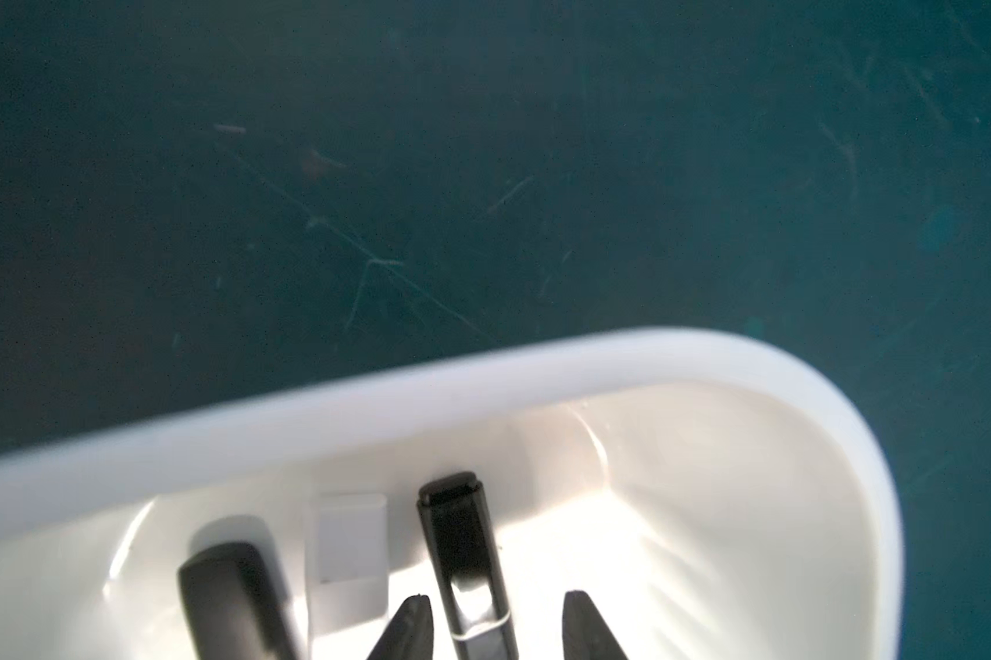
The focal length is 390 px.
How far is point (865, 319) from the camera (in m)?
0.134
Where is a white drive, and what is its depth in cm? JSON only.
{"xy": [350, 544], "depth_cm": 9.6}
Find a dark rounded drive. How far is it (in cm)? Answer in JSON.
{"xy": [225, 597], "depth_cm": 8.9}
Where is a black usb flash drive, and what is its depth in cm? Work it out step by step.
Pixel: (464, 562)
Endpoints: (437, 586), (501, 571)
Size in the image = sqrt((501 - 437)^2 + (586 - 571)^2) = 66 px
Actual size ≈ 1.7 cm
Depth = focal length * actual size / size in the image = 390 * 1.7 / 66 = 10.0 cm
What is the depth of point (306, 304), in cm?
8.9
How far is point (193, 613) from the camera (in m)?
0.087
